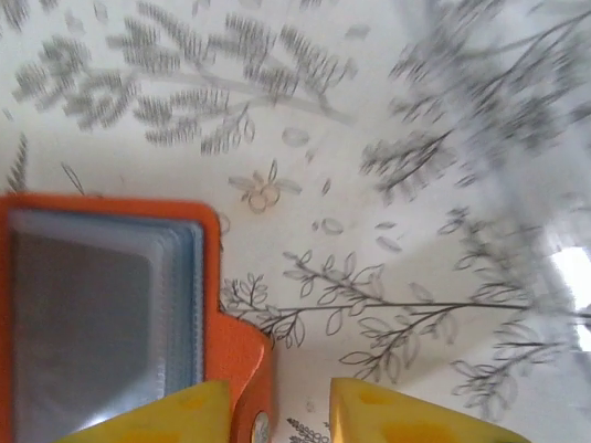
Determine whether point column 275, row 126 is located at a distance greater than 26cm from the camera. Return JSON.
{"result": false}

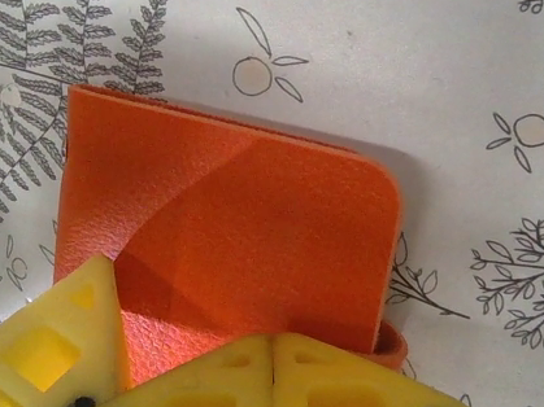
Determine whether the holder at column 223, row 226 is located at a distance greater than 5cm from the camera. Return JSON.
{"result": true}

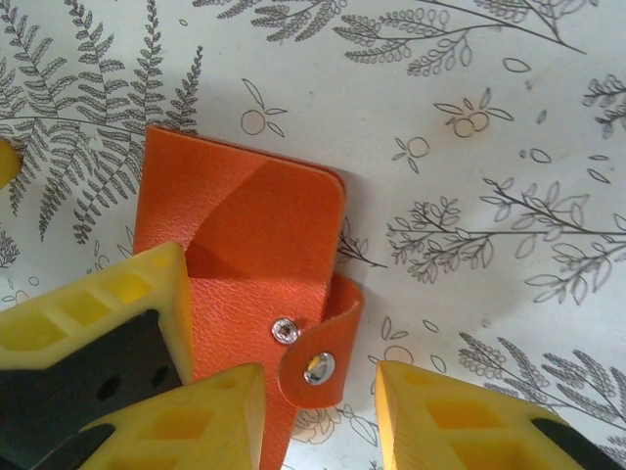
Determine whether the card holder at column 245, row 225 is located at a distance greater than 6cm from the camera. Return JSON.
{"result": true}

